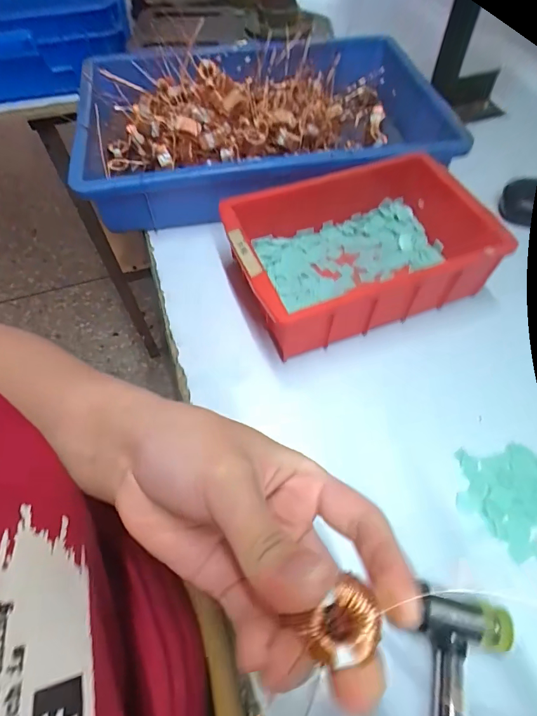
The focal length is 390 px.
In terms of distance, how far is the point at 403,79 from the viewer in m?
0.476

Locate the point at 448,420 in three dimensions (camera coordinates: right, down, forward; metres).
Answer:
(0.130, 0.045, 0.284)

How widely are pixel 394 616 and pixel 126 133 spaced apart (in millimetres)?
493

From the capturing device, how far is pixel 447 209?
1.131 ft

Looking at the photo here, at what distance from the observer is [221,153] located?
0.379 metres

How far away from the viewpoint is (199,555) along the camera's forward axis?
0.157 m

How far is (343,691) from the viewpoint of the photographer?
0.108m

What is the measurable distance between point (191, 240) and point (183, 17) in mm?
467

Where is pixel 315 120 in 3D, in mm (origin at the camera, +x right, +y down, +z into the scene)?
(47, -242, 399)

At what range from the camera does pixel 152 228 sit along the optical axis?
38.9 cm

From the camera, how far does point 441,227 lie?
1.156 ft

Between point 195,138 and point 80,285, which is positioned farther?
point 80,285

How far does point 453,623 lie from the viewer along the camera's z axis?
0.673 ft

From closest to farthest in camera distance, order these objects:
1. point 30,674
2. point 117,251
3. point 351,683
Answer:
point 351,683 < point 30,674 < point 117,251

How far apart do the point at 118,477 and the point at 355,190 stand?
0.313 meters

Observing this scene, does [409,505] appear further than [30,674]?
Yes

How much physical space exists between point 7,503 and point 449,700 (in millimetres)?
226

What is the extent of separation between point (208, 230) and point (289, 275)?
4.17 inches

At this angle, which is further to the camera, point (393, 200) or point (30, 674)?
point (393, 200)

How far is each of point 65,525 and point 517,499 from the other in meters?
0.262

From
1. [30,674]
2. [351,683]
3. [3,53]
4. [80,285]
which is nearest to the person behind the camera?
[351,683]

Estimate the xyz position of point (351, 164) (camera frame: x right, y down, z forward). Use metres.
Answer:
(0.075, -0.174, 0.352)

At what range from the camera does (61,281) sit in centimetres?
135.0
